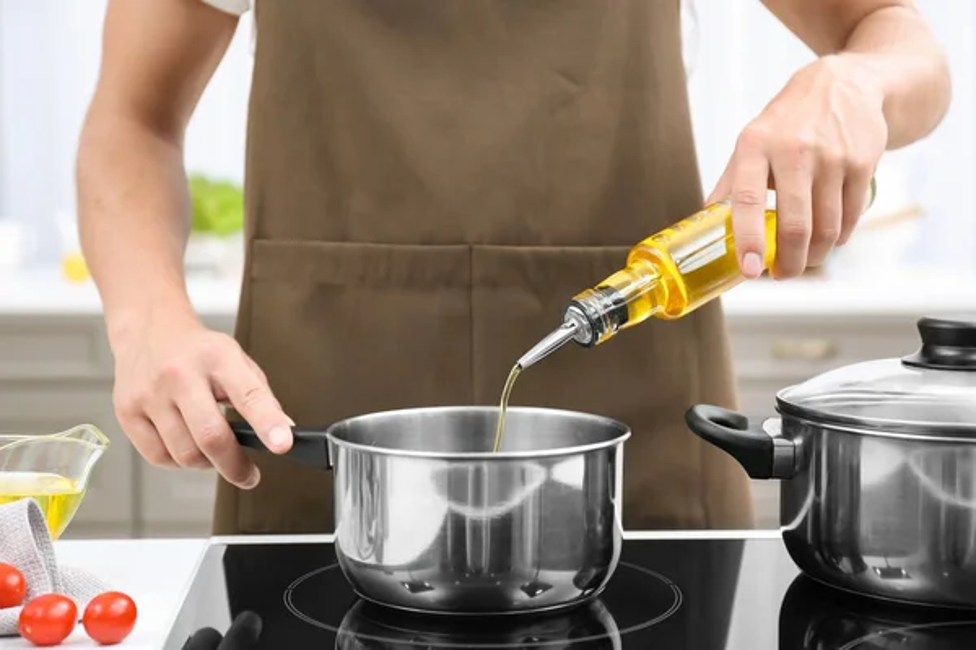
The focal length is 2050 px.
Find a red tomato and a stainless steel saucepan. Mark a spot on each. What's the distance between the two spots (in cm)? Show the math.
Red tomato: at (47, 619), depth ≈ 109.1 cm
Stainless steel saucepan: at (472, 504), depth ≈ 110.2 cm
Difference in the image plane ≈ 23.3 cm
Depth difference = 110.2 − 109.1 = 1.1 cm
Straight-line distance = √(difference in the image plane² + depth difference²) = √(23.3² + 1.1²) = 23.3 cm
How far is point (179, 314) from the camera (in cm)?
136.2
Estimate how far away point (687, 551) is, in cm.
129.7
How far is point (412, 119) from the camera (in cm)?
150.4
